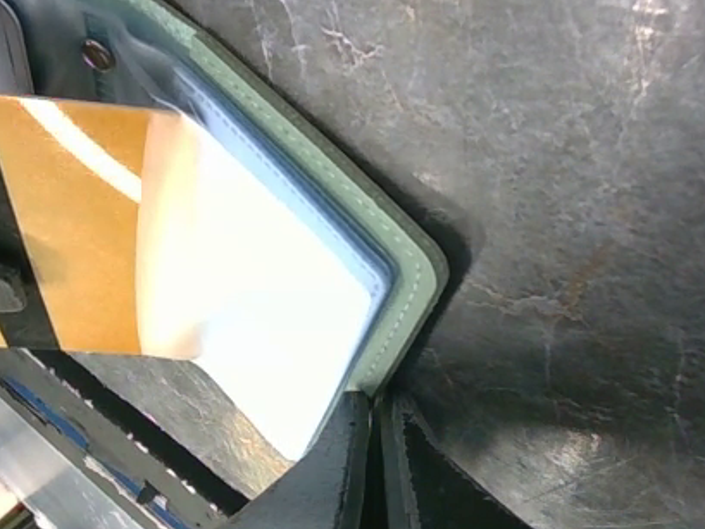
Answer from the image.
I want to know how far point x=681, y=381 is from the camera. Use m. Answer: Approx. 0.095m.
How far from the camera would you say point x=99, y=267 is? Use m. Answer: Approx. 0.161m.
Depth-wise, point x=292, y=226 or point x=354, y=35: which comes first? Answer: Point x=354, y=35.
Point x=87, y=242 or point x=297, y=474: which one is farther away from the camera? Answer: Point x=87, y=242.
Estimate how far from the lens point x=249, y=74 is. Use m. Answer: Approx. 0.121m.
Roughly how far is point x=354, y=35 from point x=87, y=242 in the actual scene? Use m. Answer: Approx. 0.080m.
